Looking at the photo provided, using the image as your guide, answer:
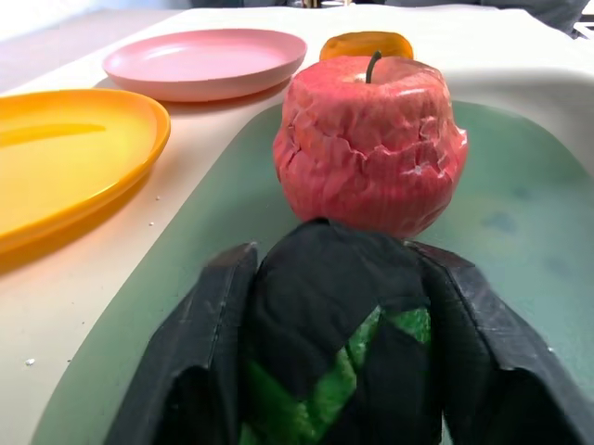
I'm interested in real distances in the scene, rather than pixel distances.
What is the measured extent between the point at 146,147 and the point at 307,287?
191mm

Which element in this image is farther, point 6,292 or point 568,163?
point 568,163

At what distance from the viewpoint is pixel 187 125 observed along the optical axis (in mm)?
269

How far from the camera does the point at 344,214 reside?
12.4 cm

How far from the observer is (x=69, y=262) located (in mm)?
159

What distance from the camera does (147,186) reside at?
0.674 ft

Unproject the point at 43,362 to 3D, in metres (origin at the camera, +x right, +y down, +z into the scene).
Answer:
(-0.085, 0.046, 0.121)

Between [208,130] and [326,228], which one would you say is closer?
[326,228]

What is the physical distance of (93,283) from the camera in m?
0.149

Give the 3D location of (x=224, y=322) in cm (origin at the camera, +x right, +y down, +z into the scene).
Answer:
(-1.3, 1.7, 6.5)

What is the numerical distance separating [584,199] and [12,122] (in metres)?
0.362

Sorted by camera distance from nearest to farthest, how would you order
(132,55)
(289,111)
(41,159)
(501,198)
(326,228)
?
1. (326,228)
2. (289,111)
3. (501,198)
4. (41,159)
5. (132,55)

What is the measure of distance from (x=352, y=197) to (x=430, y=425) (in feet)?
0.237

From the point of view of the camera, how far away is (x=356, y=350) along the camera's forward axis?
6.2cm

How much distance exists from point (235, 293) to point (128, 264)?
103mm

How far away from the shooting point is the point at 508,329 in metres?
0.061

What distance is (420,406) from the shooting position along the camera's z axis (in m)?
0.062

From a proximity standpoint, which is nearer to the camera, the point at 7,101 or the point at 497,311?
the point at 497,311

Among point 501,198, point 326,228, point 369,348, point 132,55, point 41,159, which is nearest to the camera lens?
point 369,348

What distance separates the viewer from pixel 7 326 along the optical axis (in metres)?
0.133

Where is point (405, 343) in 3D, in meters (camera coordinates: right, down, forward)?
(0.019, 0.021, 0.065)

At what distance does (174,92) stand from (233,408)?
27.4 centimetres

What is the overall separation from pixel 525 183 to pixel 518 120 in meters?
0.085
